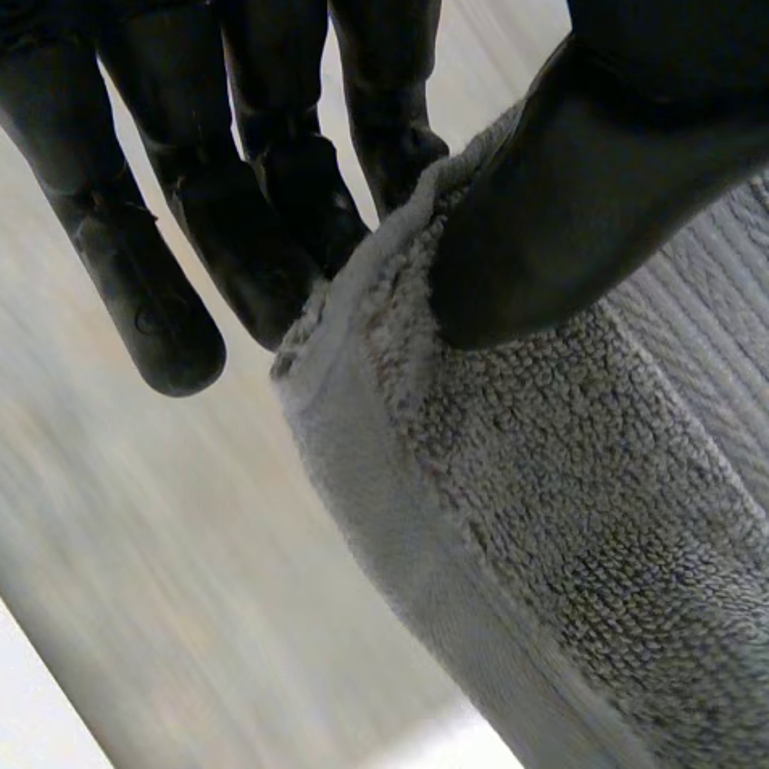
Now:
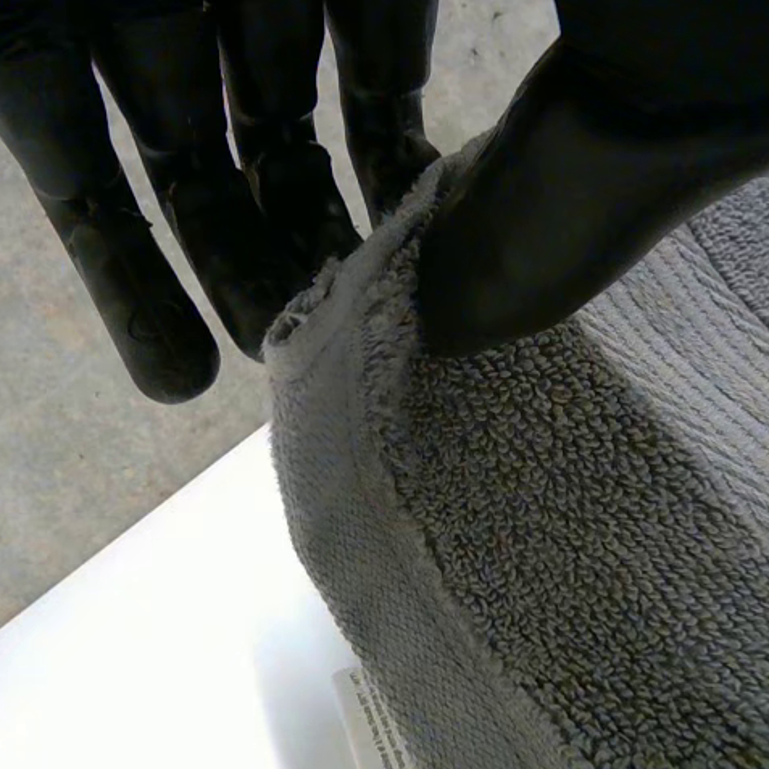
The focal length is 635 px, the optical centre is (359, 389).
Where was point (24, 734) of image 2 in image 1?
out of view
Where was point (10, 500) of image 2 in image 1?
[316, 725]
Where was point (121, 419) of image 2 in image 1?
[419, 658]
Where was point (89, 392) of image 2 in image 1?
[393, 630]
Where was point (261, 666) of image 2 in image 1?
out of view
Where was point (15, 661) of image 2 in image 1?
out of view
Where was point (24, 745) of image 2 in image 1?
out of view
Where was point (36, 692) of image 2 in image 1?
out of view
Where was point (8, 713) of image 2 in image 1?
out of view
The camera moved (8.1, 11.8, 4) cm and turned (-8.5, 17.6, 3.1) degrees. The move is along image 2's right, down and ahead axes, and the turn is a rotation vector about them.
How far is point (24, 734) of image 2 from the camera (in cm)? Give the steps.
Same point in image 1: out of view, so can't triangulate
Depth: about 30.7 cm
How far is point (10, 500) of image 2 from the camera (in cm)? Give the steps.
Same point in image 1: (316, 725)
Lens distortion: small
Without the rotation = (316, 725) rotated by (8.5, -17.6, -3.1) degrees = (135, 636)
Disparity in y = 636 - 500 = 136 px
Pixels from centre = 636 - 389 = 247 px
Depth = (focal length * move down - pixels from centre * move ahead) / disparity = (635 * 11.8 - 247 * 4) / 136 = (7493 - 988) / 136 = 6505 / 136 = 47.8 cm
